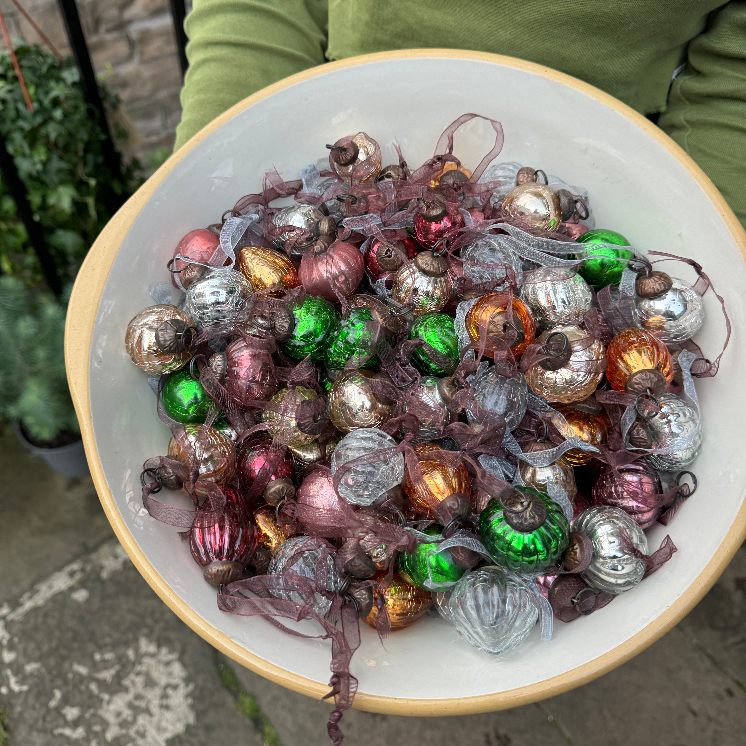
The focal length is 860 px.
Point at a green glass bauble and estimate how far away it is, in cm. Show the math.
Position in the image: (529, 540)
Opposite edges: (479, 521), (568, 540)
Size in pixels = √((568 - 479)² + (540 - 521)²) = 91 px
Physical size ≈ 3.7 cm
Depth = focal length · physical size / size in pixels = 860 · 3.7 / 91 = 35.0 cm
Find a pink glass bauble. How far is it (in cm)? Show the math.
Position in the image: (225, 533)
Opposite edges: (200, 564), (246, 508)
Size in pixels = √((246 - 200)² + (564 - 508)²) = 72 px
Physical size ≈ 3.1 cm
Depth = focal length · physical size / size in pixels = 860 · 3.1 / 72 = 37.0 cm
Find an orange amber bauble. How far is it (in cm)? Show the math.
Position in the image: (435, 482)
Opposite edges: (410, 499), (463, 465)
Size in pixels = √((463 - 410)² + (499 - 465)²) = 63 px
Physical size ≈ 2.7 cm
Depth = focal length · physical size / size in pixels = 860 · 2.7 / 63 = 36.9 cm
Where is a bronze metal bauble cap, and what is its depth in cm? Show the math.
Position in the image: (524, 511)
Opposite edges: (500, 497), (543, 522)
Size in pixels = √((543 - 500)² + (522 - 497)²) = 50 px
Physical size ≈ 2.0 cm
Depth = focal length · physical size / size in pixels = 860 · 2.0 / 50 = 34.4 cm
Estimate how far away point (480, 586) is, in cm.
35.5
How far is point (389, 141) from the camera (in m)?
0.447
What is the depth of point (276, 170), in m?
0.435
